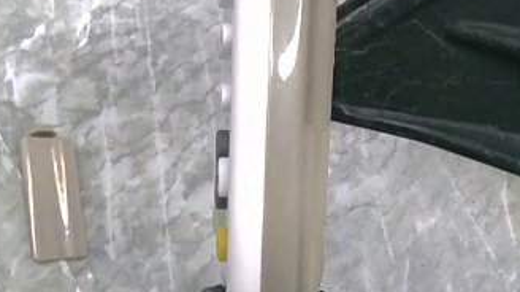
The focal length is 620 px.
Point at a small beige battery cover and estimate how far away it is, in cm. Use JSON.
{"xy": [56, 216], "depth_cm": 27.7}
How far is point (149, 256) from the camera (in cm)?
30.3
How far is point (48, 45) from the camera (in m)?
0.301
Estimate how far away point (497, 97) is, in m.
0.122
